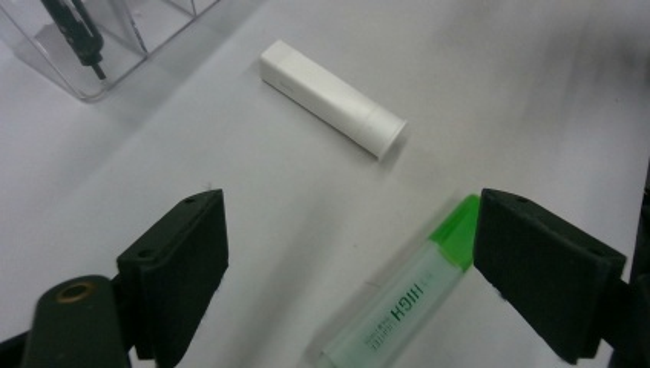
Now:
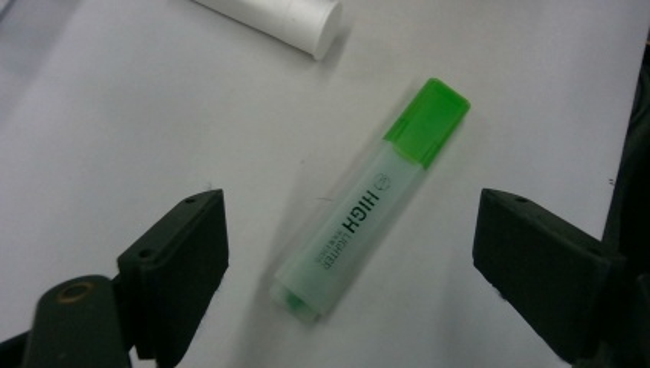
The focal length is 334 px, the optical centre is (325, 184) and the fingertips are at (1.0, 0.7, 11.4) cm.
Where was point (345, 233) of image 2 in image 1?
[391, 320]
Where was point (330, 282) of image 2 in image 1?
[374, 366]
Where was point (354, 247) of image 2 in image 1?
[400, 335]
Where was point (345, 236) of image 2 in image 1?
[392, 323]
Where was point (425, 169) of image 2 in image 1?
[463, 272]
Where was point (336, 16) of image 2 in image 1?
[403, 131]
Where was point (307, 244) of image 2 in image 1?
[356, 325]
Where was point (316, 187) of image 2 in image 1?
[364, 271]
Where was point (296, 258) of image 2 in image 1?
[345, 337]
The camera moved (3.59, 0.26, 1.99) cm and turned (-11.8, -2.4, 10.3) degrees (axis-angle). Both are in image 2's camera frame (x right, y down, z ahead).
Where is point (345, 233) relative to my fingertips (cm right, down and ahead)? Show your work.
Match in image 1: (391, 320)
Lens distortion: small
Without the rotation = (391, 320) rotated by (11.8, 2.4, -10.3) degrees = (418, 232)
Shift in x = 418 - 345 = 73 px
Pixels from centre = 418 - 325 = 93 px
Depth = (focal length × move right - pixels from centre × move ahead) / shift = (334 × 3.59 - 93 × 1.99) / 73 = (1199.06 - 185.07) / 73 = 1013.99 / 73 = 13.9 cm
Right of the camera = (x - centre x) × depth / focal length = (345 - 325) × 13.9 / 334 = 0.8 cm
Down from the camera = (y - centre y) × depth / focal length = (233 - 184) × 13.9 / 334 = 2.0 cm
From the fingertips = (right, down, depth) - fingertips = (0.8, 2.0, 13.9) - (1.0, 0.7, 11.4) = (-0.2, 1.3, 2.5) cm
Between the fingers? no
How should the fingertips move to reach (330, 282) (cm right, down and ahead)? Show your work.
Match in image 1: (374, 366)
Lens distortion: small
Without the rotation = (374, 366) rotated by (11.8, 2.4, -10.3) degrees = (407, 275)
Shift in x = 407 - 330 = 77 px
Pixels from centre = 407 - 325 = 82 px
Depth = (focal length × move right - pixels from centre × move ahead) / shift = (334 × 3.59 - 82 × 1.99) / 77 = (1199.06 - 163.18) / 77 = 1035.88 / 77 = 13.5 cm
Right of the camera = (x - centre x) × depth / focal length = (330 - 325) × 13.5 / 334 = 0.2 cm
Down from the camera = (y - centre y) × depth / focal length = (282 - 184) × 13.5 / 334 = 4.0 cm
From the fingertips = (right, down, depth) - fingertips = (0.2, 4.0, 13.5) - (1.0, 0.7, 11.4) = (-0.8, 3.3, 2.1) cm
Between the fingers? no
